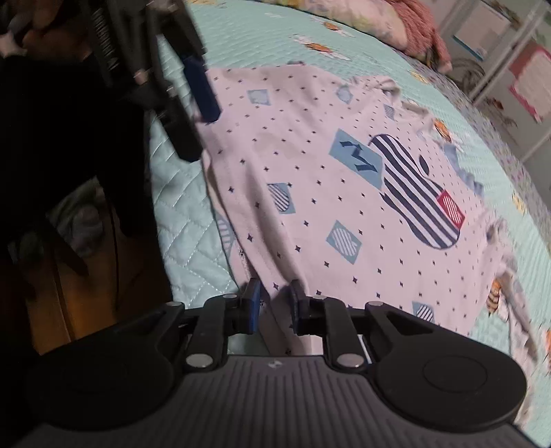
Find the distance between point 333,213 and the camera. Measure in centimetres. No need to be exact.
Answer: The camera is 21cm from point 333,213.
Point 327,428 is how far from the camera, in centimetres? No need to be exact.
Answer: Depth: 4cm.
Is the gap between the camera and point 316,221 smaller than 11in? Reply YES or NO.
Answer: YES
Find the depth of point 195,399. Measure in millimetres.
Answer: 43mm, roughly.
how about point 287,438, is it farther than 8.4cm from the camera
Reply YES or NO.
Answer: NO
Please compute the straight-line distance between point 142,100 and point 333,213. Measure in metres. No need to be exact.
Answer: Estimated: 0.16m.
